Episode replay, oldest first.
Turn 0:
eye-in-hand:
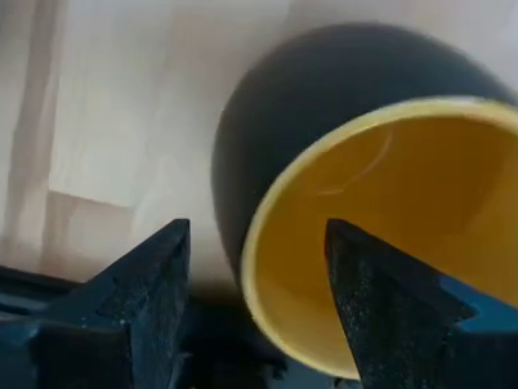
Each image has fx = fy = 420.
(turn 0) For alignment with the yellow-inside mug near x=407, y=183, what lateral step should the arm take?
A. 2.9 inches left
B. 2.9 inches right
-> B
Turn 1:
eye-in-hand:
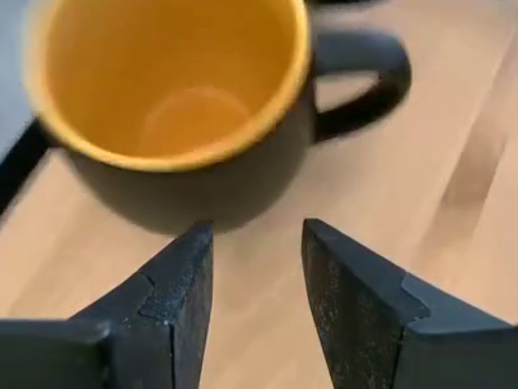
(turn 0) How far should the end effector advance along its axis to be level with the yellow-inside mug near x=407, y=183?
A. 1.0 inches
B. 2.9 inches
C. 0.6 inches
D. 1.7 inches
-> B
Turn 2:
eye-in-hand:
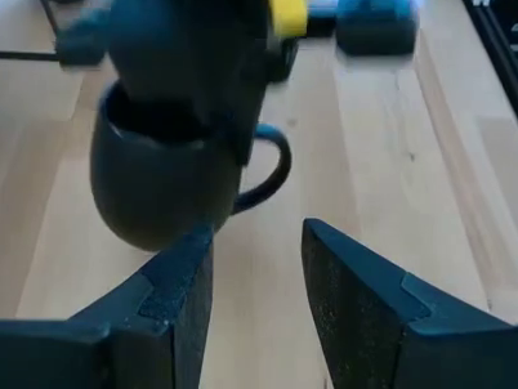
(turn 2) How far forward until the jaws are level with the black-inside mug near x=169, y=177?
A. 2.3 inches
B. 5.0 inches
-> B
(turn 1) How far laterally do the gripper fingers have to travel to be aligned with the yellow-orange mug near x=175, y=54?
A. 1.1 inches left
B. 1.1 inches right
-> A
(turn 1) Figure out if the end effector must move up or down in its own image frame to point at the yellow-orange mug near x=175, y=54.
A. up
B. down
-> A
